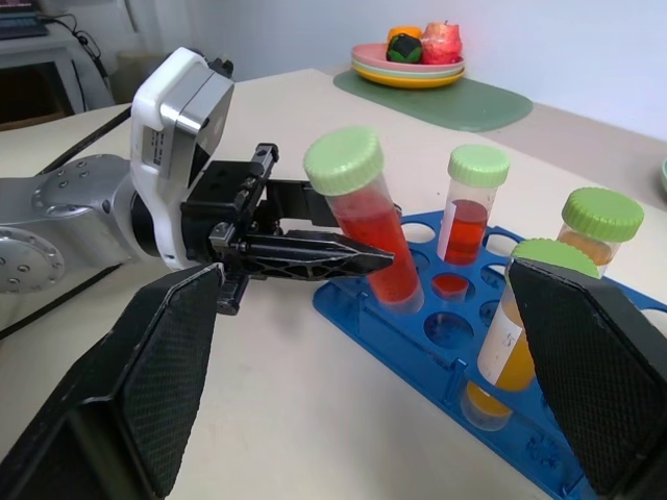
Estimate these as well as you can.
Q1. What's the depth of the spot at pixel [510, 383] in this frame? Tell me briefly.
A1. I'd estimate 7.9 inches.

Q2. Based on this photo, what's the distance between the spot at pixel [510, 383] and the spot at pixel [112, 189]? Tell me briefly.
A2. About 9.0 inches apart.

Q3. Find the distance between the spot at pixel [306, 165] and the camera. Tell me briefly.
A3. Depth: 6.9 inches.

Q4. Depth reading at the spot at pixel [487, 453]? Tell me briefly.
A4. Close to 8.8 inches.

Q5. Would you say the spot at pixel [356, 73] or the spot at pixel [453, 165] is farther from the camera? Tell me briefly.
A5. The spot at pixel [356, 73], by depth.

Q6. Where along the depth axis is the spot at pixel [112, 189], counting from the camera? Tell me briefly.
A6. I'd estimate 8.5 inches.

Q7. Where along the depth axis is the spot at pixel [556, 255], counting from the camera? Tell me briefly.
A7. It's about 6.6 inches away.

